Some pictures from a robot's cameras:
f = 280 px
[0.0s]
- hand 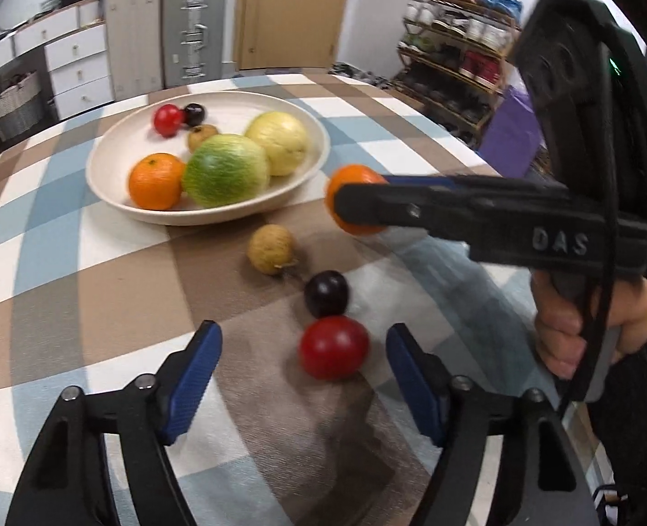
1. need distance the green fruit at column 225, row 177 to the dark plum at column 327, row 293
105 millimeters
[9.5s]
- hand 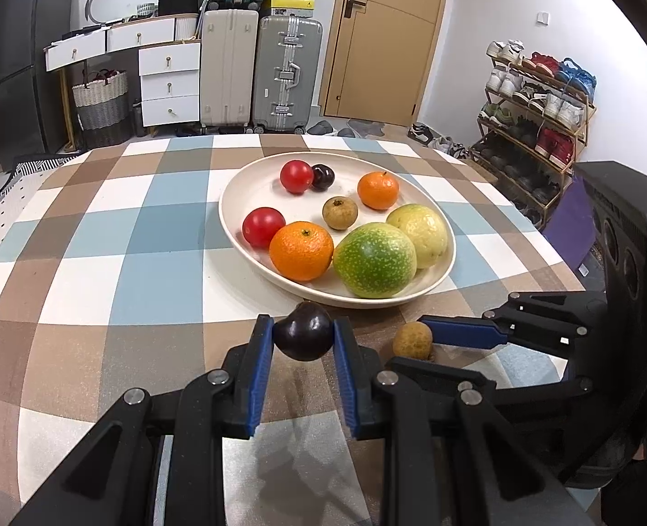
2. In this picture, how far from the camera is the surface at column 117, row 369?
148 millimeters
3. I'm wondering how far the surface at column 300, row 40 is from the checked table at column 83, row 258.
1967 millimeters
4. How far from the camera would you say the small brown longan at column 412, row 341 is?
186 millimeters
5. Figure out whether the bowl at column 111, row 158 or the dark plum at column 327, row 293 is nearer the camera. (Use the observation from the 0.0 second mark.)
the dark plum
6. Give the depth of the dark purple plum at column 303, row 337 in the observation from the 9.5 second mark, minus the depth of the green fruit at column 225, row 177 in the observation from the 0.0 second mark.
-66 millimeters
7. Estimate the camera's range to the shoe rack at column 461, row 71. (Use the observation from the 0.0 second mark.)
1333 millimeters
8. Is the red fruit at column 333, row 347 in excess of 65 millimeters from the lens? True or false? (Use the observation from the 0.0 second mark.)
true
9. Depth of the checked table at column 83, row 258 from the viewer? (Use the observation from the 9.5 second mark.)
204 millimeters
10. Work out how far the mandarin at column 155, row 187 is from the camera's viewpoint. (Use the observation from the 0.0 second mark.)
179 millimeters
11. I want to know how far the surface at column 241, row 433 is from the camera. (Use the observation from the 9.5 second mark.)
64 millimeters
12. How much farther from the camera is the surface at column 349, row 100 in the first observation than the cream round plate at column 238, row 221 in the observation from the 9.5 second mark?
183 millimeters
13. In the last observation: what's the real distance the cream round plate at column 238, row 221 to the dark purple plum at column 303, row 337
183 millimeters
